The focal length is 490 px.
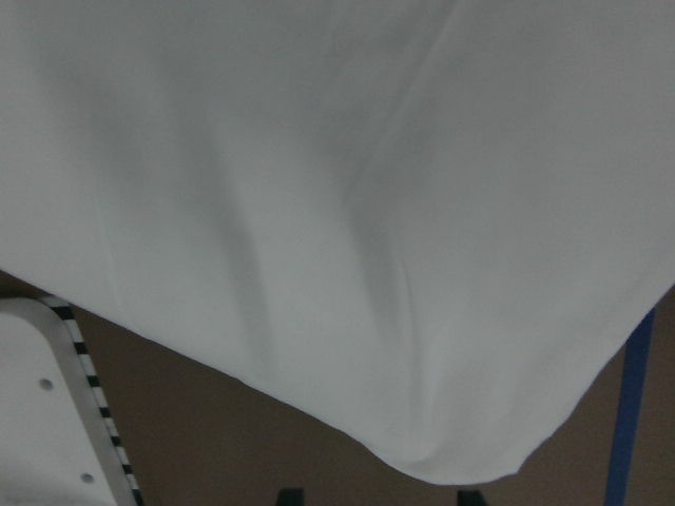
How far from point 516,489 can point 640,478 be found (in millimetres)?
60

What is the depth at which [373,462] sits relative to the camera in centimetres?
26.9

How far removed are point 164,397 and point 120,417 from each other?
34 millimetres

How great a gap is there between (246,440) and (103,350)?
0.091m

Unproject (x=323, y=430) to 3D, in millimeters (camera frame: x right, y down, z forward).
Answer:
(-8, 97, 264)

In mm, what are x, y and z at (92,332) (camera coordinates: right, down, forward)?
(-130, 43, 257)

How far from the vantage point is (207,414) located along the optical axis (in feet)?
0.876

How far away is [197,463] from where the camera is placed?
283 millimetres

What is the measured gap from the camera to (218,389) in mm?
259

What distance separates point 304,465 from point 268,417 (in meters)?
0.037

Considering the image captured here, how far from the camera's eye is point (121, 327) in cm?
25.4

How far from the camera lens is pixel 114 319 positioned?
234 mm

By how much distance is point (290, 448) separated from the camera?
270 mm

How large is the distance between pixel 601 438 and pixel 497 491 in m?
0.060

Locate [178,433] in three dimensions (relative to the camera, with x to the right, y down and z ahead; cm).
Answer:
(-9.0, 10.3, 27.5)

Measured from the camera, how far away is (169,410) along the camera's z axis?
269 mm

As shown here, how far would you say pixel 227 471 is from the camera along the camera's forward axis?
28.2 cm
